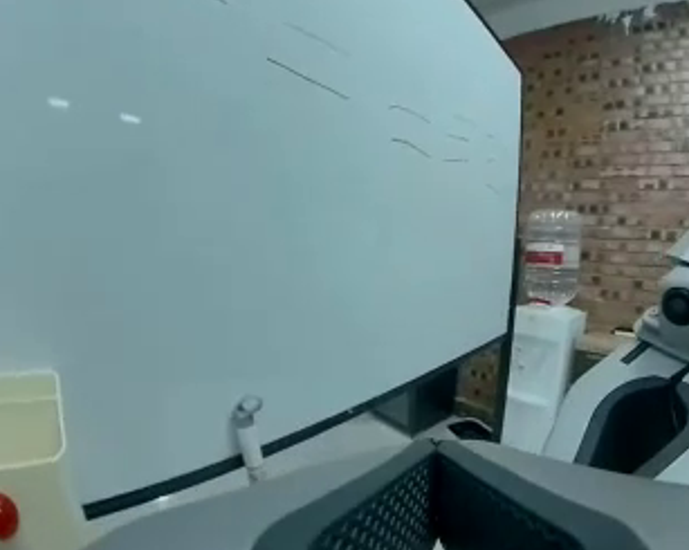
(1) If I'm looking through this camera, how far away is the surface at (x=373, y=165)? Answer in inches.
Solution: Approximately 19.8 inches
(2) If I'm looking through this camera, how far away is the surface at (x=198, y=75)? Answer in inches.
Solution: Approximately 12.6 inches
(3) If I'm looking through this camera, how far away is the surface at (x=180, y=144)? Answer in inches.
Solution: Approximately 12.7 inches
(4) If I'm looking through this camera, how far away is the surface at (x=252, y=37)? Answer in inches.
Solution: Approximately 13.6 inches
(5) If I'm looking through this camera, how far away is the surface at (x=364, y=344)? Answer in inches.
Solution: Approximately 21.2 inches
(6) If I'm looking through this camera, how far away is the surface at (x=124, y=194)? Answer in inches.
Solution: Approximately 11.6 inches
